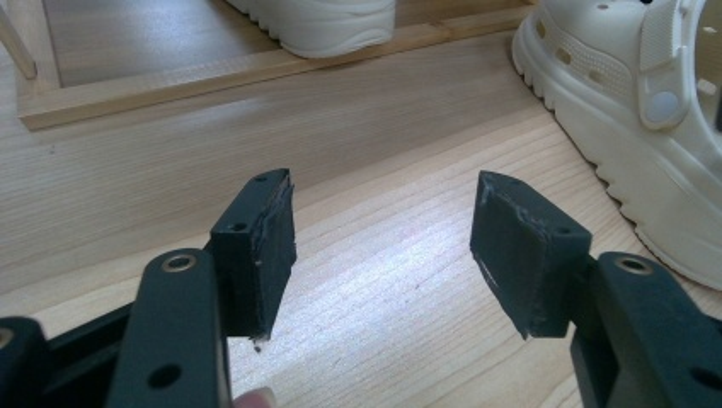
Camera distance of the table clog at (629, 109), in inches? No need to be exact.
About 9 in
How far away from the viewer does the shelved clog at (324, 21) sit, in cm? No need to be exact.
About 23 cm
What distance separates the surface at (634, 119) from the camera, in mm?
About 213 mm
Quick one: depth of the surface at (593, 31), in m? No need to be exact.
About 0.24 m
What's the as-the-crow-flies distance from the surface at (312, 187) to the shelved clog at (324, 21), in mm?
About 111 mm
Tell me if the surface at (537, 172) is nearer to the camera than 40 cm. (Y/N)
Y
